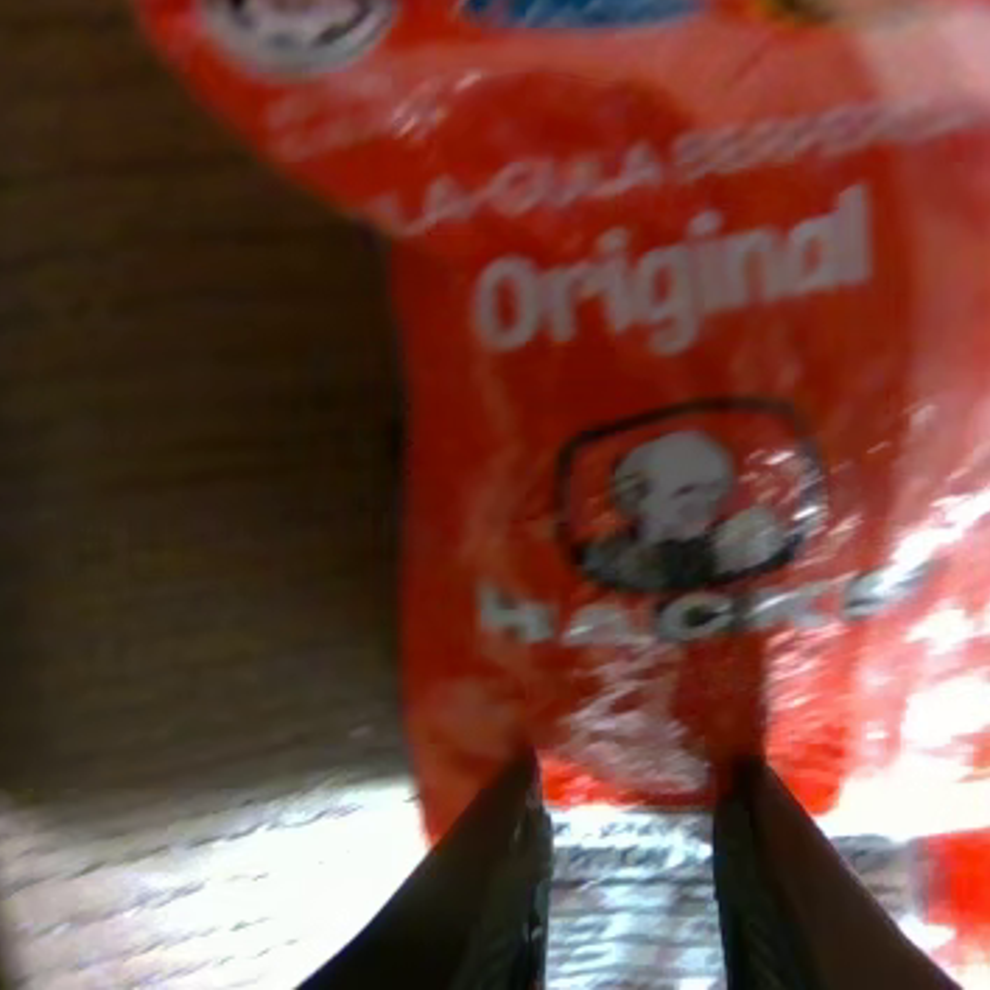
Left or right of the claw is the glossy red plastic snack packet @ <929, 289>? It's right for the glossy red plastic snack packet @ <929, 289>.
